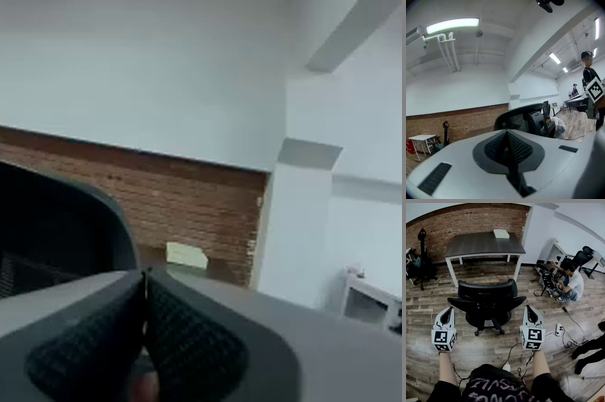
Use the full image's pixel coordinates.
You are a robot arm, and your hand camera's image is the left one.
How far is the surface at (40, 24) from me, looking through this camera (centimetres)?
181.7 centimetres
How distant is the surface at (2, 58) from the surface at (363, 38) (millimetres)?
2818 millimetres
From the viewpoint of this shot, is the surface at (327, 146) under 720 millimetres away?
no
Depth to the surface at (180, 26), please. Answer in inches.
75.6 inches
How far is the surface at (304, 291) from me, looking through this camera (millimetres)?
1925 millimetres
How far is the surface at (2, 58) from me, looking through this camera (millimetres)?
1789 millimetres
